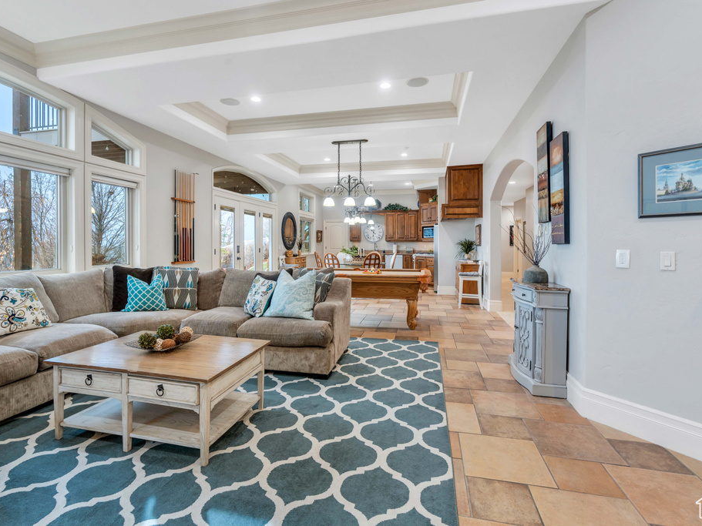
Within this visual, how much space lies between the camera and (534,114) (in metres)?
3.64

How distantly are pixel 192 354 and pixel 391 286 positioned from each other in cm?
304

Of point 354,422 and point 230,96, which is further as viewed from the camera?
point 230,96

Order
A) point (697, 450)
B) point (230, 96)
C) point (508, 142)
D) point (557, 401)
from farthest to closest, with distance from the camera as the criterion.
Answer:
point (508, 142), point (230, 96), point (557, 401), point (697, 450)

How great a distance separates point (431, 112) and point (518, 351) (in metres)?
3.07

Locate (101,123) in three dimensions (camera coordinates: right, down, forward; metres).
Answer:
(-2.86, -1.59, 3.99)

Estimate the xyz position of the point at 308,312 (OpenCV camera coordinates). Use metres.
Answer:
(-0.40, 0.46, 3.36)

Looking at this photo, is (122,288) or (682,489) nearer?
(682,489)

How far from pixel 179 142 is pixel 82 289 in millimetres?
2692

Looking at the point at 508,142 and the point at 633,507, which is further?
the point at 508,142

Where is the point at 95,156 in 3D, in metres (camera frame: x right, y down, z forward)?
(-2.89, -1.20, 3.93)

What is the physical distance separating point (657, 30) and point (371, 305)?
5.72 meters

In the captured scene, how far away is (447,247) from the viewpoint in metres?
8.30

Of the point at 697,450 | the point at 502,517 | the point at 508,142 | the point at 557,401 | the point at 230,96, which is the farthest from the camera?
the point at 508,142

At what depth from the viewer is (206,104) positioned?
4.57m

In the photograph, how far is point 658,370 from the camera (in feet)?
7.38

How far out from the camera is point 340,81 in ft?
11.1

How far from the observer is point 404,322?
556cm

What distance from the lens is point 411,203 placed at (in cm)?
1175

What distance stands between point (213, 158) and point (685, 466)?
6441 millimetres

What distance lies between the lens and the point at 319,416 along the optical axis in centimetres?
246

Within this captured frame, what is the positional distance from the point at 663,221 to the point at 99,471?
11.2ft

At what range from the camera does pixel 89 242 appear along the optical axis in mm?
3901
